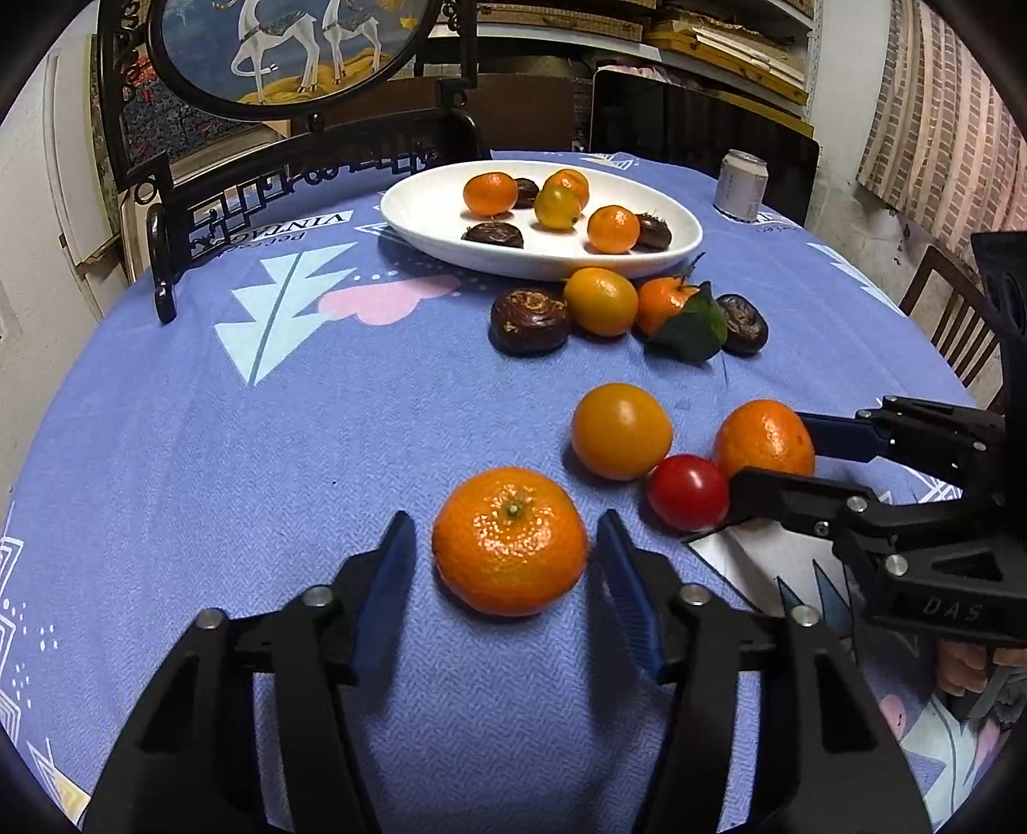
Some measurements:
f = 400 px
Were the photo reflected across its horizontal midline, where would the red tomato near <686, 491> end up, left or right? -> right
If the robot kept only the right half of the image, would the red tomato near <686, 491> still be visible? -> yes
